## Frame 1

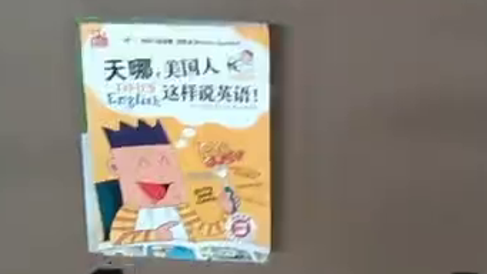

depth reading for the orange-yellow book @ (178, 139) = 53 cm
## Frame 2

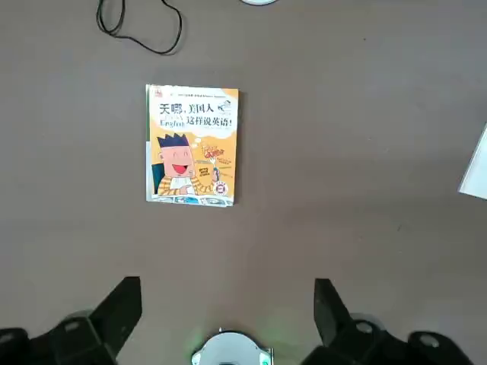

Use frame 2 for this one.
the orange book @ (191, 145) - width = 18 cm
